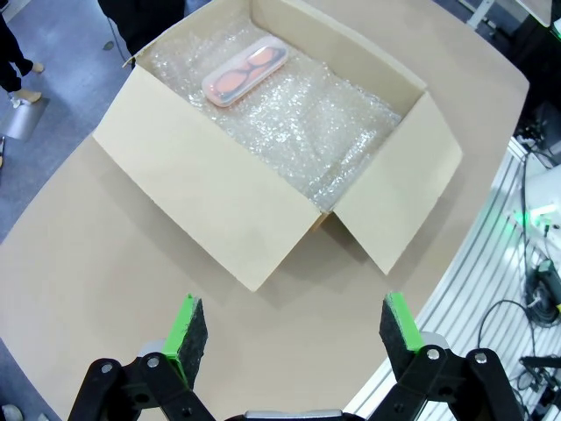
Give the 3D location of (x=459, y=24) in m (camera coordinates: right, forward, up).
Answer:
(0.459, 0.616, 0.487)

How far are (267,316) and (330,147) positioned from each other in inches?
10.48

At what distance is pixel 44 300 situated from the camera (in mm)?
394

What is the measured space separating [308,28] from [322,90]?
0.111 metres

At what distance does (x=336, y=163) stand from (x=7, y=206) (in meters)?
1.804

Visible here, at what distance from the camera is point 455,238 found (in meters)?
0.469

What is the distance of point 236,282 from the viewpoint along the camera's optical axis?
0.430 m

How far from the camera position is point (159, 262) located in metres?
0.428

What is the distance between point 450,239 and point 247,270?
33.2 centimetres

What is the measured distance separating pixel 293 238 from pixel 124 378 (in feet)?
0.931

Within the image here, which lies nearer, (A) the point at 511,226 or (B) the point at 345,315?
(B) the point at 345,315

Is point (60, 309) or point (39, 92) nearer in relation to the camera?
point (60, 309)

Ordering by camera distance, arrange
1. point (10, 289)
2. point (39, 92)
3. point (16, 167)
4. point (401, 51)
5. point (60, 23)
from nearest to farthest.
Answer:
point (10, 289), point (401, 51), point (16, 167), point (39, 92), point (60, 23)

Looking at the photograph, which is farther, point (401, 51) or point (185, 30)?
point (401, 51)

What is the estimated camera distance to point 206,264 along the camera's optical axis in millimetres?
433

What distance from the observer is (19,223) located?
417 millimetres

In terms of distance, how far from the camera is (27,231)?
41.7 cm

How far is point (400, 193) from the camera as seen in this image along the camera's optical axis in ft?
1.275

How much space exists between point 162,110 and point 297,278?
295 mm

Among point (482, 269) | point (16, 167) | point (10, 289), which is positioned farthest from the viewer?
point (16, 167)

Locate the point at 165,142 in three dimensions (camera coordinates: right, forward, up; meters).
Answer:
(-0.151, 0.391, 0.095)

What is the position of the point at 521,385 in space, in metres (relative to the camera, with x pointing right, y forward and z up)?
(0.589, 0.527, -0.414)

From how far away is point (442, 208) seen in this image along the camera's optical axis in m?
0.480
